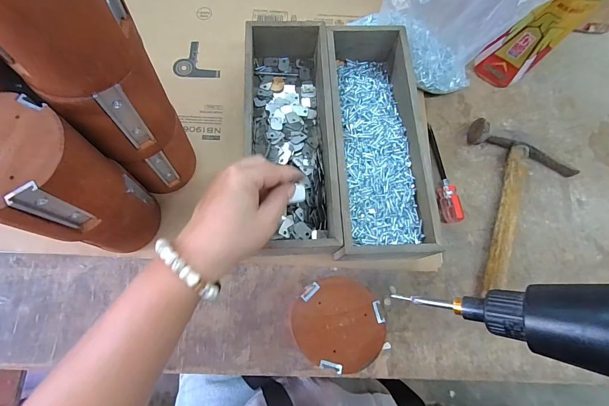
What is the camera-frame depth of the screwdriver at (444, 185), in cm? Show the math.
Edges: (429, 124), (454, 223)
Actual span across the view ≈ 13.0 cm
Apparent span = √((454 - 429)² + (223 - 124)²) = 102 px
Focal length ≈ 320 px
Depth = focal length · actual span / apparent span = 320 · 13.0 / 102 = 40.8 cm
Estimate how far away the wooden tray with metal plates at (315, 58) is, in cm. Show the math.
Edges: (281, 21), (299, 254)
Actual span across the view ≈ 28.3 cm
Apparent span = √((299 - 281)² + (254 - 21)²) = 234 px
Depth = focal length · actual span / apparent span = 320 · 28.3 / 234 = 38.7 cm
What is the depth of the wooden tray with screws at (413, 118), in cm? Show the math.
Edges: (381, 26), (388, 259)
Actual span across the view ≈ 28.4 cm
Apparent span = √((388 - 381)² + (259 - 26)²) = 233 px
Depth = focal length · actual span / apparent span = 320 · 28.4 / 233 = 39.0 cm
